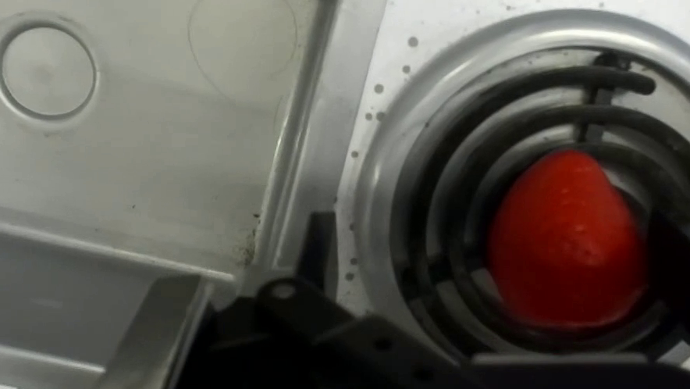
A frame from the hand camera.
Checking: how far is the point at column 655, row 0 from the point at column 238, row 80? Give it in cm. 16.2 centimetres or so.
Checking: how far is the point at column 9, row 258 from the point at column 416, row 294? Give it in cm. 17.5 centimetres or so.
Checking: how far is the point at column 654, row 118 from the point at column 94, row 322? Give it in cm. 20.9 centimetres or so.
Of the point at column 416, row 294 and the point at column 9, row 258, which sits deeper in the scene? The point at column 9, row 258, by depth.
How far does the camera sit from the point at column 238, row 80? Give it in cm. That's 24.6 centimetres.
